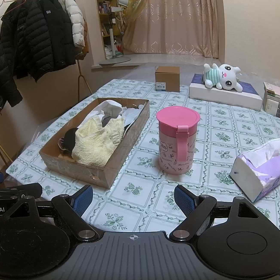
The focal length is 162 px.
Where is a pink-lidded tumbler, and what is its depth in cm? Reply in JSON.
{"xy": [177, 142], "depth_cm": 30.0}
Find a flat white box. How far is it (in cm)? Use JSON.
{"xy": [224, 97], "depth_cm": 60.2}
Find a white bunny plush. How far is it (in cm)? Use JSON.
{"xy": [223, 76], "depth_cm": 56.8}
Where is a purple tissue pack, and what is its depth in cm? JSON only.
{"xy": [261, 170], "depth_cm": 24.6}
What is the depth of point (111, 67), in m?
1.652
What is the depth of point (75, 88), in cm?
173.2
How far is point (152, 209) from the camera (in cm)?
30.3
